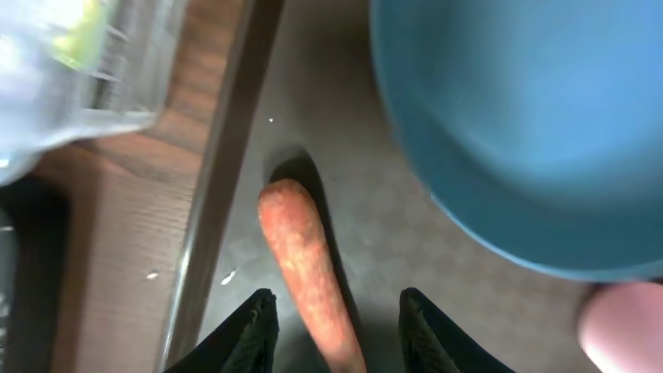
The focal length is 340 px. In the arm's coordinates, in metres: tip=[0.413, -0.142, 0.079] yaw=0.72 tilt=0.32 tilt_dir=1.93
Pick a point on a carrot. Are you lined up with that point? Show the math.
Carrot: at (291, 224)
Spot straight below the gripper: (317, 244)
Gap right in the picture ≈ -0.011 m
Gap up in the picture ≈ 0.010 m
Picture right, in the arm's axes = (cos(yaw), sin(yaw)) = (cos(0.72), sin(0.72)) = (0.752, 0.659)
Picture up, in the arm's axes = (-sin(yaw), cos(yaw)) = (-0.659, 0.752)
Move = gap right × picture right + gap up × picture up = -0.011 × (0.752, 0.659) + 0.010 × (-0.659, 0.752) = (-0.015, 0.000) m
New position = tip + move = (0.413, -0.142) + (-0.015, 0.000) = (0.398, -0.142) m
Distance to move = √((-0.015)² + 0.000²) = 0.015 m
Lined up (within 0.02 m)? 0.015 < 0.02, so yes
